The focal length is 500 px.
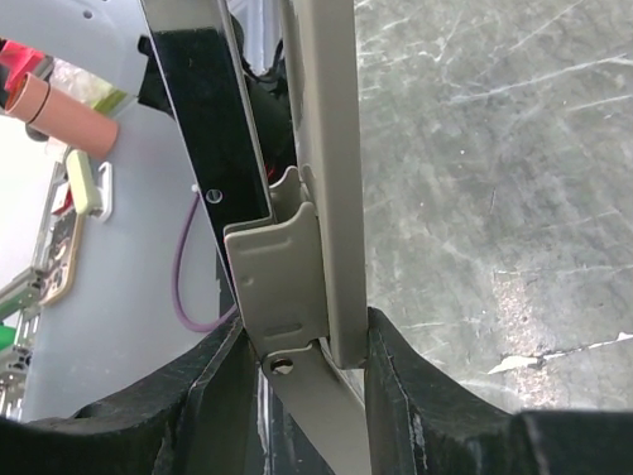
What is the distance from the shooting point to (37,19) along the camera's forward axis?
1.111ft

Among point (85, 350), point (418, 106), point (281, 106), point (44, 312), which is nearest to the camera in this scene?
point (418, 106)

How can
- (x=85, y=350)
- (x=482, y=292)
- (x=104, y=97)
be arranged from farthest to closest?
(x=104, y=97)
(x=85, y=350)
(x=482, y=292)

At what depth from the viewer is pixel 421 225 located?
0.340 metres

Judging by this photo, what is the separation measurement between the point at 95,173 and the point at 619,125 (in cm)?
67.0

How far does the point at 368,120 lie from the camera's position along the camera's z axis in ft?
1.362

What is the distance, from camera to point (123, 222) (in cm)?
63.5

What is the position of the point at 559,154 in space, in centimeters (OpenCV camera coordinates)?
(14.5, -4.9, 29.4)

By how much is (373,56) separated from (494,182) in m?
0.189

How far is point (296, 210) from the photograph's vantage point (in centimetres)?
11.8

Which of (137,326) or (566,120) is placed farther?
(137,326)

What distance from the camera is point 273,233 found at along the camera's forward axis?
112 millimetres

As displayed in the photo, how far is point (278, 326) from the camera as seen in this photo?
124 millimetres

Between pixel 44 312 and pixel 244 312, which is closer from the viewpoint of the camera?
pixel 244 312

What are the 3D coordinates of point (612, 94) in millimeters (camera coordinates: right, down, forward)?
(173, -84, 288)

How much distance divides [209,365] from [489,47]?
0.342 meters

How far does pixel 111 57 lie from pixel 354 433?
12.51 inches

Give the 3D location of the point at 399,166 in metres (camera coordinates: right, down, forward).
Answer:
(0.062, -0.053, 0.373)

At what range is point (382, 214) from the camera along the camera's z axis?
1.203 ft

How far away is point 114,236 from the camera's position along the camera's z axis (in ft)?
2.090

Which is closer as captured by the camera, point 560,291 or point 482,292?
point 560,291

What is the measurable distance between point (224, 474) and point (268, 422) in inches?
10.67

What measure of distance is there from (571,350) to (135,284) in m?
0.454
